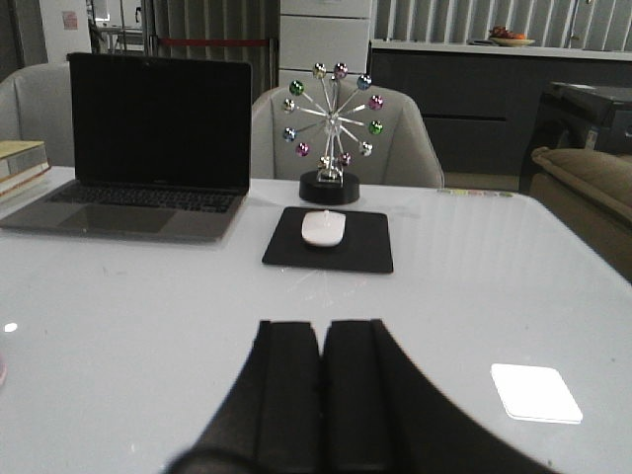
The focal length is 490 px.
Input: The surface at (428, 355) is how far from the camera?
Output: Roughly 17.6 inches
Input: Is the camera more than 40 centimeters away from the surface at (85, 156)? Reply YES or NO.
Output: YES
